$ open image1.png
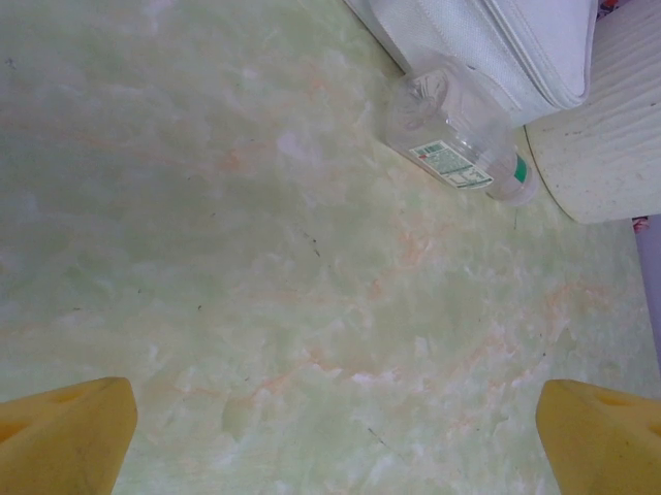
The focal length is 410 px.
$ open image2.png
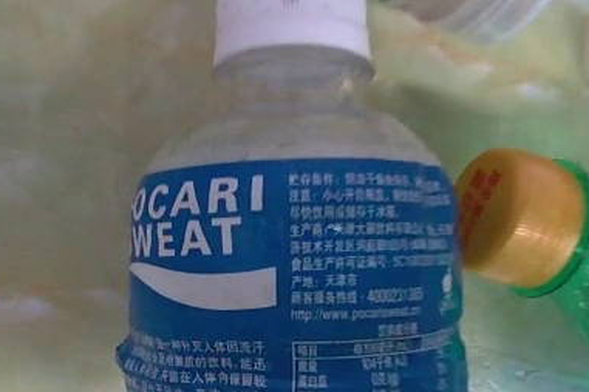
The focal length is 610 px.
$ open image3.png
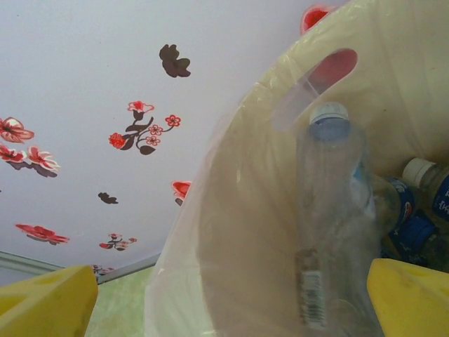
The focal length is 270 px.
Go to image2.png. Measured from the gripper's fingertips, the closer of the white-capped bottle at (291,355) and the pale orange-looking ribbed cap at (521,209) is the white-capped bottle.
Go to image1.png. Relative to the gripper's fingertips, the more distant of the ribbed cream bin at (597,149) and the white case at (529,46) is the ribbed cream bin.
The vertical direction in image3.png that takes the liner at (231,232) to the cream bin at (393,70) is up.
